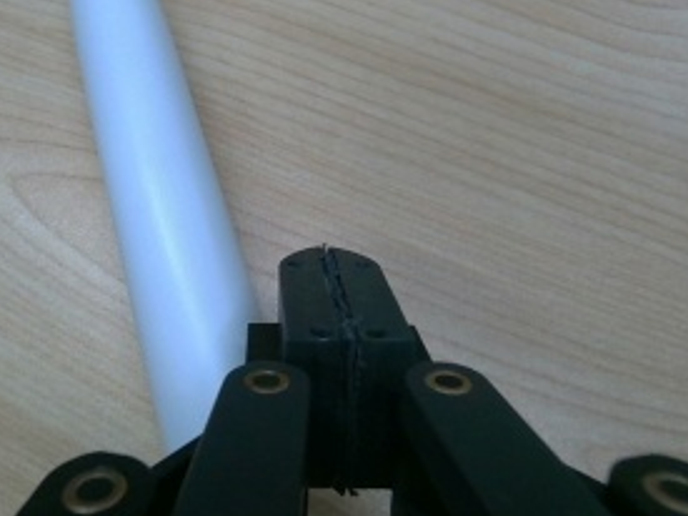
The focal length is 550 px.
Question: How far is the point at (216, 189) from me, looking through this camera? Tell me briefly.
Answer: Roughly 5.0 in from the viewpoint.

Question: Which one is deeper in the image, the point at (639, 221) or the toothbrush handle at (163, 209)? Tell me briefly.
Answer: I think the point at (639, 221).

Question: So which is further, the point at (326, 346) or the point at (516, 126)? Tell me briefly.
Answer: The point at (516, 126) is more distant.

Question: depth of the point at (86, 76)
Tell me briefly.
Answer: It's 5.2 in away.

Question: Depth of the point at (564, 264) from the viewer? Tell me briefly.
Answer: The point at (564, 264) sits about 5.3 in away.

Question: Say the depth of the point at (18, 417). Tell me briefly.
Answer: 4.4 in from the camera.

